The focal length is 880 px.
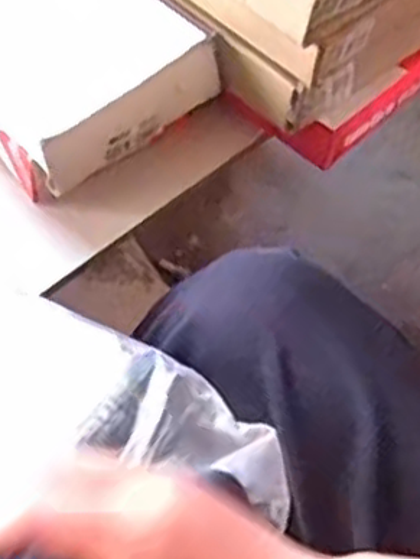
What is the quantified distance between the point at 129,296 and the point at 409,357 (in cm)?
51.9

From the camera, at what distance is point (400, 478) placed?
46.0cm

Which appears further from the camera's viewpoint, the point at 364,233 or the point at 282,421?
the point at 364,233

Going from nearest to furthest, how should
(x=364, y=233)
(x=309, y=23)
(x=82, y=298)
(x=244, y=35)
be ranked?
1. (x=309, y=23)
2. (x=244, y=35)
3. (x=82, y=298)
4. (x=364, y=233)

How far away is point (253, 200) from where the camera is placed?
1.187 meters

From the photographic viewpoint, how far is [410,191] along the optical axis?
4.054 feet

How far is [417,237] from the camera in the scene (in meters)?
1.233

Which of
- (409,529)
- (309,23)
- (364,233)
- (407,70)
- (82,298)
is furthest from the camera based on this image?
(364,233)

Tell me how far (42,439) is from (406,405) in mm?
194

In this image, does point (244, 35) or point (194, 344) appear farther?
point (244, 35)

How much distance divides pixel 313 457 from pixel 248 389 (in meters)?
0.049

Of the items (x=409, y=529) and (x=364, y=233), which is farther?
(x=364, y=233)

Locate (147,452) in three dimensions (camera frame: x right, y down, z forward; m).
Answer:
(-0.029, 0.082, 0.411)

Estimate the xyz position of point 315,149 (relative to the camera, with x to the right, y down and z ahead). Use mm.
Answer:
(72, -88, 628)

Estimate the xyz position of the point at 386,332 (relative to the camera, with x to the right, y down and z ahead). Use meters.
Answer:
(0.096, 0.030, 0.491)

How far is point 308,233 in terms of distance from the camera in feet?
3.960

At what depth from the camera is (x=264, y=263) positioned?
516 mm

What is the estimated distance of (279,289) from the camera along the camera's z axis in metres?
0.497

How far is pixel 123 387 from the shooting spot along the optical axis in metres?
0.437

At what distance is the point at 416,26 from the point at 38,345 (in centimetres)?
36.2

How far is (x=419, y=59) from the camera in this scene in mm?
654

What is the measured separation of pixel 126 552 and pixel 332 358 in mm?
204

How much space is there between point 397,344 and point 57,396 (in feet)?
0.619
